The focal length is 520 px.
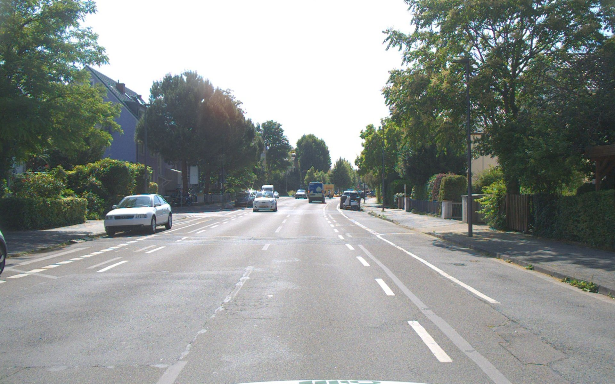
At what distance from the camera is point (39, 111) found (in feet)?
67.1

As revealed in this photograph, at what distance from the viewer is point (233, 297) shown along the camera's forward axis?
7.17m

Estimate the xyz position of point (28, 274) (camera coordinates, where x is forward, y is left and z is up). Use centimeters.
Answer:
(931, 511, -147)

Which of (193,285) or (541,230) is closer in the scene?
(193,285)

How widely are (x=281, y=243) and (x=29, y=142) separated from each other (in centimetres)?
1222

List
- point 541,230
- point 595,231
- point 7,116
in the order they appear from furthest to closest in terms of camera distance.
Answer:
1. point 7,116
2. point 541,230
3. point 595,231

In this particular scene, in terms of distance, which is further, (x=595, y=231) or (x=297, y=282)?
(x=595, y=231)

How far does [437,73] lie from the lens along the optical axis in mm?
19830

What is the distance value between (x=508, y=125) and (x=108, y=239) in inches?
549

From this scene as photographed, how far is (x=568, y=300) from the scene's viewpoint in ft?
24.2

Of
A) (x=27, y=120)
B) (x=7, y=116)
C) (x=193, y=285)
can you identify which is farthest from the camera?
(x=7, y=116)

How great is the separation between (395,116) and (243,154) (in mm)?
38611

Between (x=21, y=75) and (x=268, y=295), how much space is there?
15747 mm

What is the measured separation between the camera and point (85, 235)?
1749cm

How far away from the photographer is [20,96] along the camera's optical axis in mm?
18341

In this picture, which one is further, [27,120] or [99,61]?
[99,61]

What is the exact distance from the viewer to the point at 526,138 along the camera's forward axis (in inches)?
599

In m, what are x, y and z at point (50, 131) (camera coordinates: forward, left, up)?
(19.21, 9.74, 2.04)

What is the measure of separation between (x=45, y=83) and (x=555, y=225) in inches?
686

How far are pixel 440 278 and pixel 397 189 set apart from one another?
39.3 meters

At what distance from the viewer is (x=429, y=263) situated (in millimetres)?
10905

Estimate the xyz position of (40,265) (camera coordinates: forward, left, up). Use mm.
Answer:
(9876, 5188, -1402)

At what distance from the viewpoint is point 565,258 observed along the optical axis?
38.0ft
